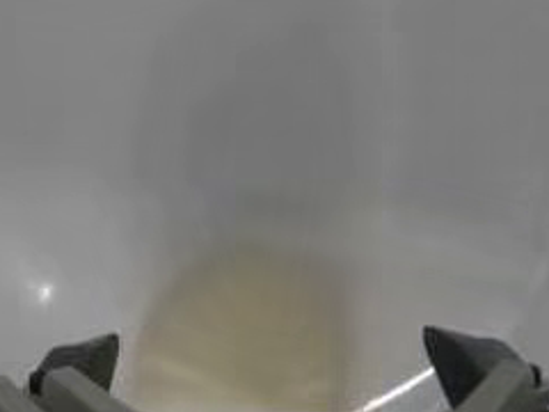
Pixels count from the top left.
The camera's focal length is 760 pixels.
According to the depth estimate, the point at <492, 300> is 308 millimeters from the camera.
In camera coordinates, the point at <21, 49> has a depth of 268 millimeters.
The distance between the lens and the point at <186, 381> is 300 millimeters.
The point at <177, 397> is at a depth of 301 millimeters.
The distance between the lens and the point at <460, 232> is 302 millimeters.
